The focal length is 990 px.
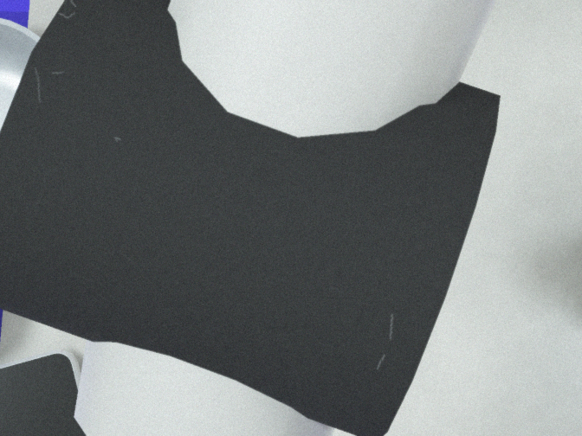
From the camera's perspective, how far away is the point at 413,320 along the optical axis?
22.6cm

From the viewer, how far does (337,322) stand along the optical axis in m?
0.230

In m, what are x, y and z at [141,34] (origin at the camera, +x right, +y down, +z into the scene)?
(-0.036, -0.044, 0.240)

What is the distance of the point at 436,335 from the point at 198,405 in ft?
1.000

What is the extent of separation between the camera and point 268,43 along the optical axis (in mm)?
224

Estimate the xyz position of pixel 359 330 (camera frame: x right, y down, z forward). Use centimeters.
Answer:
(1.6, 2.6, 22.9)

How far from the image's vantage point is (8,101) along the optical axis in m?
0.559

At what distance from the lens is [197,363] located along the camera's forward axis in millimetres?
250

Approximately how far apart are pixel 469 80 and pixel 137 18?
34.6 centimetres

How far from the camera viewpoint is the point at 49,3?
1.866 feet

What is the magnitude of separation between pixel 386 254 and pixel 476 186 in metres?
0.027

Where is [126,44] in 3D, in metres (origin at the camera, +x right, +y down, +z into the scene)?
(-0.039, -0.042, 0.237)

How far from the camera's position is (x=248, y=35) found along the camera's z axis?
22.5 cm

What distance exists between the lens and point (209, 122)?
0.230m

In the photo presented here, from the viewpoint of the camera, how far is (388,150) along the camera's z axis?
0.231m

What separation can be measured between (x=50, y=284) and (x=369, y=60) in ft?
0.312
